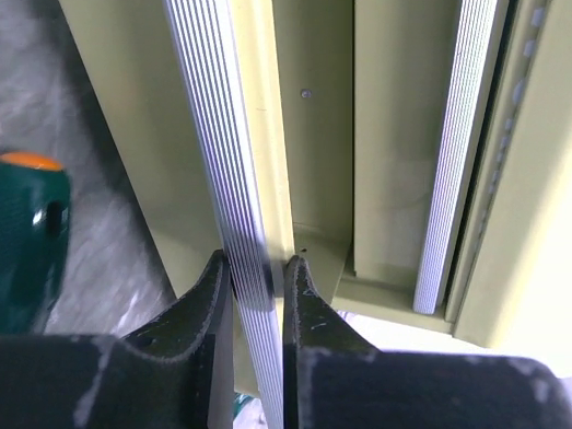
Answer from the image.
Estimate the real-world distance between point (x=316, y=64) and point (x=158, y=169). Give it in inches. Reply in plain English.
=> My estimate is 4.6 inches.
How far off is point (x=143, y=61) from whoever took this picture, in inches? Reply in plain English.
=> About 5.1 inches.
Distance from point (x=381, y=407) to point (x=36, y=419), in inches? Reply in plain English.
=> It comes to 1.0 inches.
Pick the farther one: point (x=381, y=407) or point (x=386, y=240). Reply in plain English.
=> I think point (x=386, y=240).
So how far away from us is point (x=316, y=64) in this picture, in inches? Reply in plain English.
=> Close to 9.1 inches.
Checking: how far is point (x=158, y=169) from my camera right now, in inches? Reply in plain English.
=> It's roughly 6.3 inches from the lens.
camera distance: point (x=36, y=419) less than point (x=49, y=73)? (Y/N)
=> Y
